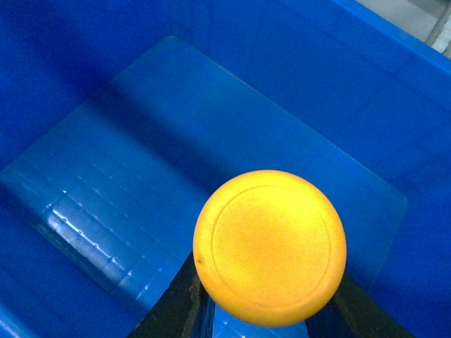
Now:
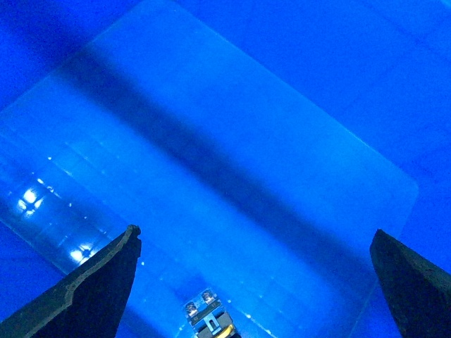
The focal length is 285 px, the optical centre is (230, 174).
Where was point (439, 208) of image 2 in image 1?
[425, 218]
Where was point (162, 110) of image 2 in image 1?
[176, 135]
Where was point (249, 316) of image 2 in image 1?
hidden
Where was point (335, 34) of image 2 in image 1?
[324, 69]
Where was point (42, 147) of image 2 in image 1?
[73, 168]
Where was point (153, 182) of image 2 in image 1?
[169, 198]
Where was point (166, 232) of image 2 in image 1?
[180, 242]
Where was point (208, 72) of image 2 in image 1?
[215, 101]
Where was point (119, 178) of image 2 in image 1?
[139, 194]
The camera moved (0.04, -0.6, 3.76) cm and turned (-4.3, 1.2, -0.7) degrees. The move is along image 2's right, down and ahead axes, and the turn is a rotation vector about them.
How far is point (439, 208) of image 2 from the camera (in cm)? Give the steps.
In image 1: (425, 218)
Lens distortion: small
Without the rotation = (425, 218) rotated by (4.3, -1.2, 0.7) degrees = (414, 198)
Shift in x = 414 − 439 = -25 px
Pixels from centre = 414 − 230 = 184 px
Depth = (focal length × move right − pixels from centre × move ahead) / shift = (285 × 0.04 − 184 × 3.76) / (-25) = (11.4 − 691.84) / (-25) = -680.44 / (-25) = 27.2 cm
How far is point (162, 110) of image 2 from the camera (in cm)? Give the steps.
In image 1: (176, 135)
Lens distortion: small
Without the rotation = (176, 135) rotated by (4.3, -1.2, 0.7) degrees = (170, 112)
Shift in x = 170 − 162 = 8 px, too small to triangulate
Depth ≈ 30.3 cm
